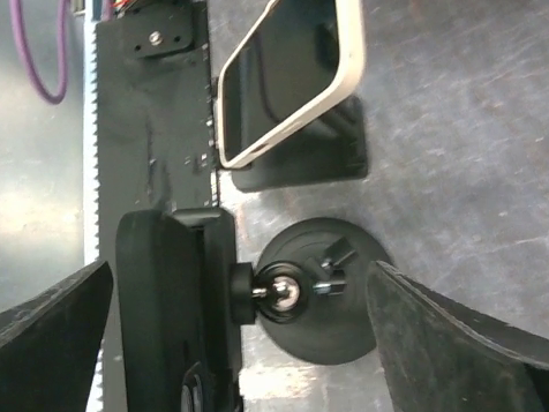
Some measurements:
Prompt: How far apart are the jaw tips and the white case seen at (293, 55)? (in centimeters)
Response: 13.0

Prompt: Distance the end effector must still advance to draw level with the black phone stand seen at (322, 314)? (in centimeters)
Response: 8.2

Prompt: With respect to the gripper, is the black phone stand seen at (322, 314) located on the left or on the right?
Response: right

